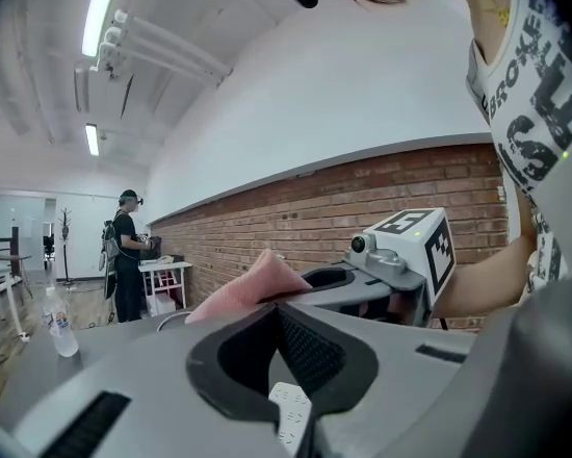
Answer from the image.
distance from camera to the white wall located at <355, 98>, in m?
0.576

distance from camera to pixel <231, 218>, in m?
1.285

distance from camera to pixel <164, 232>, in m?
2.555

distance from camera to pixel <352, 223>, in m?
0.747

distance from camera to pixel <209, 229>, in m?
1.501

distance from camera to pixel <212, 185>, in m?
1.226

